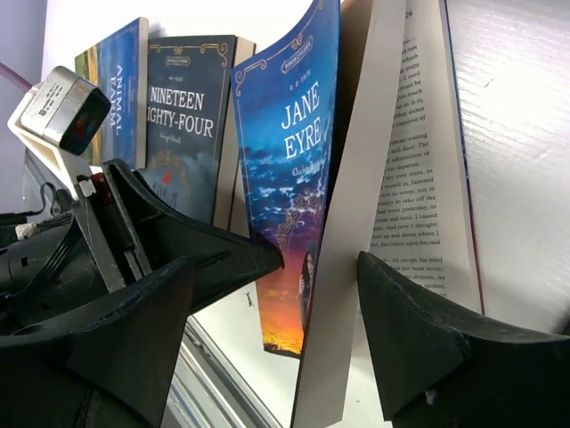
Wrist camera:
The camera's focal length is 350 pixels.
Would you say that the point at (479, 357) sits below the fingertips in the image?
Yes
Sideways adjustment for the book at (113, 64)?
Left: 18.1 cm
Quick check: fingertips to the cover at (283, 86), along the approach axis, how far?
11.5 cm
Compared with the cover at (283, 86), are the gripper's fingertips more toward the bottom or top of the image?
Bottom
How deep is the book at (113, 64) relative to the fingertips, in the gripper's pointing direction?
28.8 cm
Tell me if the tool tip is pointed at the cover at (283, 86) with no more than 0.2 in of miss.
No
